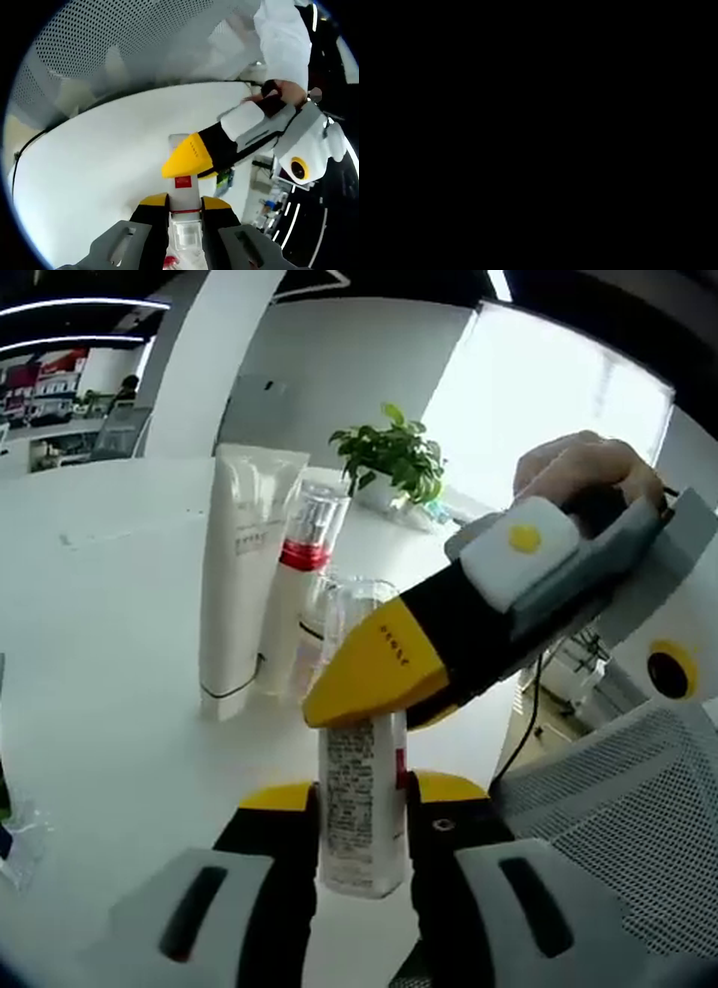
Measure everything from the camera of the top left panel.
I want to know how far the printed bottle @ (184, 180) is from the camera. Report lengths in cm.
10.5 cm
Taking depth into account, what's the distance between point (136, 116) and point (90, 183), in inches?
5.3 in
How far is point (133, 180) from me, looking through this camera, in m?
0.184 m
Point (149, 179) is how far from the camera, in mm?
204 mm
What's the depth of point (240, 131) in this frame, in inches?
2.9 in
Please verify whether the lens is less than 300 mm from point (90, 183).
yep
